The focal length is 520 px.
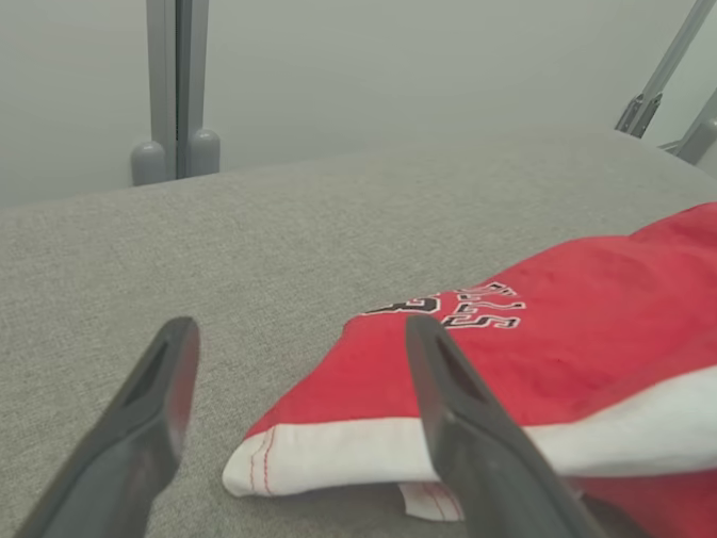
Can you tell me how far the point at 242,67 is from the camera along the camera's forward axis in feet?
1.980

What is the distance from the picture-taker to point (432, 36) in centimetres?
73.2

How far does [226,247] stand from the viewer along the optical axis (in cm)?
27.4

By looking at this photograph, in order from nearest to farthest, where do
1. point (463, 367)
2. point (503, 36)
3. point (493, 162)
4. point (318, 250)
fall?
point (463, 367), point (318, 250), point (493, 162), point (503, 36)

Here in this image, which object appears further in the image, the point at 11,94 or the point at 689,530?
the point at 11,94

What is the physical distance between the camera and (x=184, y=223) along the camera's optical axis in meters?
0.289

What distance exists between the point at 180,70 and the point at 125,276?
0.401 meters

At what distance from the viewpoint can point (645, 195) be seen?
444mm

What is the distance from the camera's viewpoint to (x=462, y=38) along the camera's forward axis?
2.517 feet

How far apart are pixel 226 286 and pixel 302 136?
506mm

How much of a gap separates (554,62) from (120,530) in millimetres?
1006

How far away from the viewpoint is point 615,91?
1092 mm

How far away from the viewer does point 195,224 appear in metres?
0.289

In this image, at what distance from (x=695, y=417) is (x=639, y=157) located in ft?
1.474

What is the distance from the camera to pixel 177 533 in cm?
15.5

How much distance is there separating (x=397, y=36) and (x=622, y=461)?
26.24 inches

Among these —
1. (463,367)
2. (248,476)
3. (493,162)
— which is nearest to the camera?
(463,367)

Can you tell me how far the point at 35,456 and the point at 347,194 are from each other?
23.9 cm

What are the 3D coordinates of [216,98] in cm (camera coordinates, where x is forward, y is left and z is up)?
(61.0, 16.6, 20.1)

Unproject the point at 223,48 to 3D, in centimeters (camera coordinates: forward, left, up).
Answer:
(57.5, 14.9, 24.5)

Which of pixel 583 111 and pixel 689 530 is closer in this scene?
pixel 689 530

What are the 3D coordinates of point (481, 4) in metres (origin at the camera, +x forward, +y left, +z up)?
(0.746, -0.169, 0.365)

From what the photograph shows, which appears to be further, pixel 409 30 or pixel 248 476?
pixel 409 30
